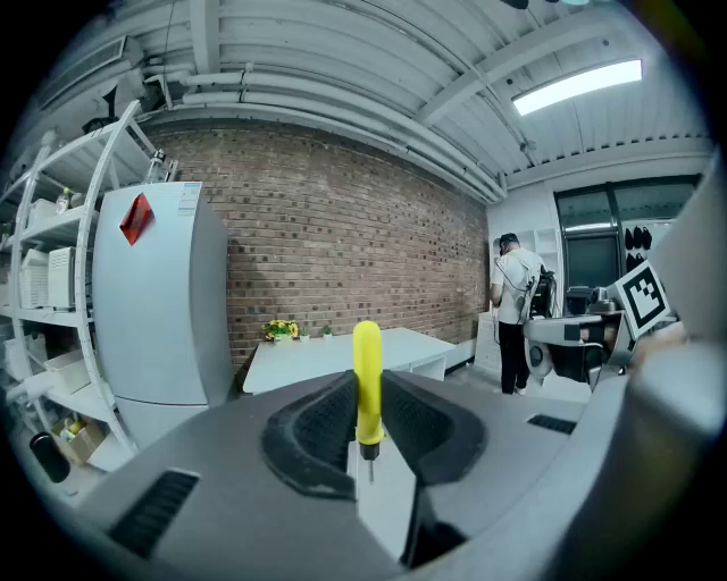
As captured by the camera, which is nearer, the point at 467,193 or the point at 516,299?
the point at 516,299

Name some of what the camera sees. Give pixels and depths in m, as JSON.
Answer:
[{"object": "brick wall", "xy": [340, 238], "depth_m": 1.288}, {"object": "person", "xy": [517, 305], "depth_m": 1.091}, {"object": "yellow handle", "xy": [367, 381], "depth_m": 0.099}]

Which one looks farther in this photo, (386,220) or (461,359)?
(461,359)

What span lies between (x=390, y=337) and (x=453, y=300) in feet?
3.790

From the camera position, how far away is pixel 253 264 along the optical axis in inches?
40.00

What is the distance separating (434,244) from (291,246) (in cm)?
144.6

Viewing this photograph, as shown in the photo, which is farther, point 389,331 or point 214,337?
point 389,331

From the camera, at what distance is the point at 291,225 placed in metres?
1.118

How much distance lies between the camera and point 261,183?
1001mm

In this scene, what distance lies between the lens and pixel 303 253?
1167 mm

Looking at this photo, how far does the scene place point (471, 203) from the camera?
2197mm

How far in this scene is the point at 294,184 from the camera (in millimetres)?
1109

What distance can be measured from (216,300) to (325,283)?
2.341ft

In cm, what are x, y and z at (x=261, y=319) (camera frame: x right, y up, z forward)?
(-69.1, -20.6, 104.8)

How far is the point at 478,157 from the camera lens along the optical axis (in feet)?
5.597

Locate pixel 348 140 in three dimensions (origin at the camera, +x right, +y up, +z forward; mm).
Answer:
(-148, 1378, 1283)

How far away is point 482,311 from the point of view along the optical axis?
232.0cm

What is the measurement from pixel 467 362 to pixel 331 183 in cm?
272.9
